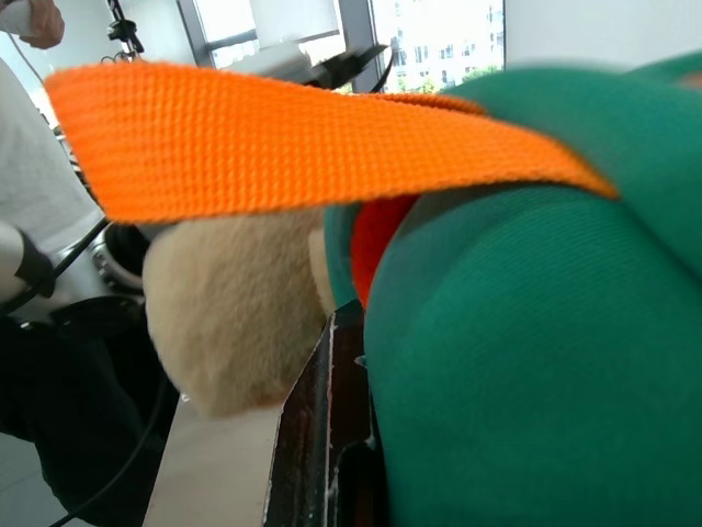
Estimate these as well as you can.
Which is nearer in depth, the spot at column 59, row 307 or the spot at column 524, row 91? The spot at column 524, row 91.
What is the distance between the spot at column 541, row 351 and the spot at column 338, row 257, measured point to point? 4.8 cm.
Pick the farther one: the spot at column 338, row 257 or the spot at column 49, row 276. The spot at column 49, row 276.
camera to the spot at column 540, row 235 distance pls 5.3 cm.
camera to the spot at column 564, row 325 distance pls 5.2 cm.
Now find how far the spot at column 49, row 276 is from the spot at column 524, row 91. 32.2 cm.
